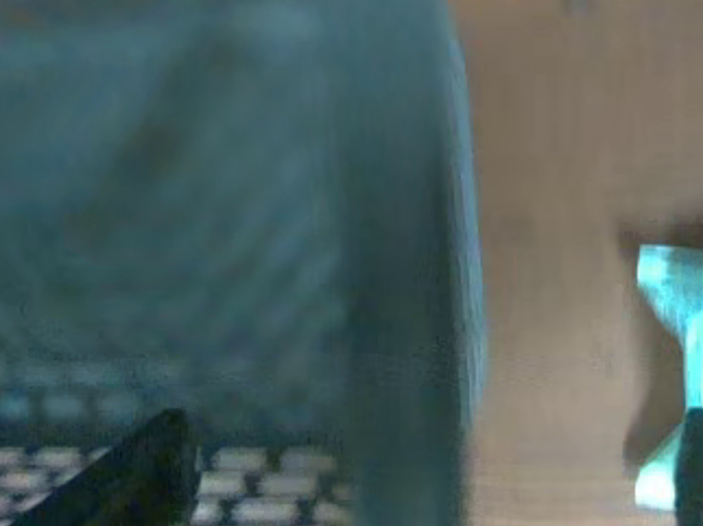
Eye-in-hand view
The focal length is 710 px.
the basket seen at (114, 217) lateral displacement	Left 176 millimetres.
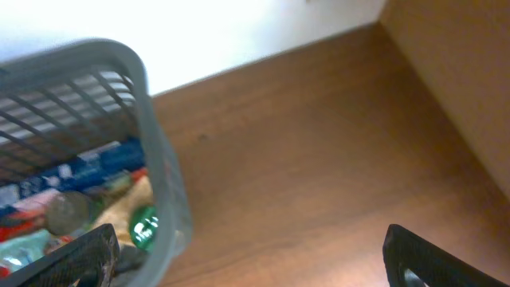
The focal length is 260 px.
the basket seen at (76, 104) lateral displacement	Left 266 millimetres.
